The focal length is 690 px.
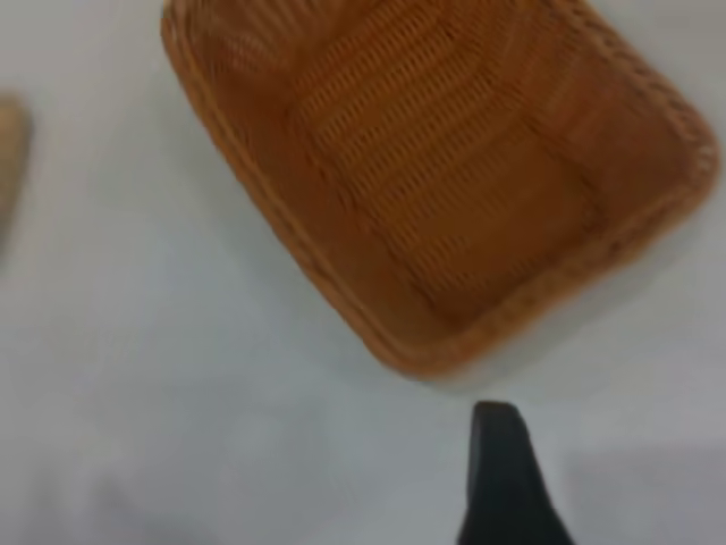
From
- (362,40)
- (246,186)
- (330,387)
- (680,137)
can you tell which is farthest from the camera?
(362,40)

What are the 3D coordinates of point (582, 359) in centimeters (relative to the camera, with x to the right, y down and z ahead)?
(13.1, 4.7, 40.4)

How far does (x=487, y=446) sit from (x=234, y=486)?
35.9 centimetres

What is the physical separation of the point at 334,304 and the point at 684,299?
0.205 metres

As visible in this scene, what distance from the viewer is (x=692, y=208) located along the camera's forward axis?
12.78 inches

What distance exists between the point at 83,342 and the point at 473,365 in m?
0.272

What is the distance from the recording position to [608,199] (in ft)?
1.372

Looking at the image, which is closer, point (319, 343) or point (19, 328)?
point (319, 343)

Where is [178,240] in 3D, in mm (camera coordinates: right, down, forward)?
(-127, -27, 492)

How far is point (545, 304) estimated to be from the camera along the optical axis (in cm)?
32.6

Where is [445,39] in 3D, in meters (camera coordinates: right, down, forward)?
(0.061, -0.166, 0.480)

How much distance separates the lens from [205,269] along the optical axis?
48.1cm

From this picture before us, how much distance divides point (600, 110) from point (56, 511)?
1.391 ft

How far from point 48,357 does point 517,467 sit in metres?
0.462

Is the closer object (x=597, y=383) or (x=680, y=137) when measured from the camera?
(x=680, y=137)

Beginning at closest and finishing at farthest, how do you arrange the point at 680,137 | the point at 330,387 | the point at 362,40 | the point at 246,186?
the point at 680,137
the point at 246,186
the point at 330,387
the point at 362,40

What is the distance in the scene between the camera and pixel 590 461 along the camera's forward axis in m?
0.387

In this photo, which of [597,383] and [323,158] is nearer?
[597,383]

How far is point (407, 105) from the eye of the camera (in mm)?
468

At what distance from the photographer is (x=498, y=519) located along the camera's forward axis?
8.8cm

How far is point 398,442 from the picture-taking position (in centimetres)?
41.7

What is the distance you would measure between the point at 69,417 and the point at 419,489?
0.245 m

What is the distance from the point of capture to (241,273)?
0.473 meters
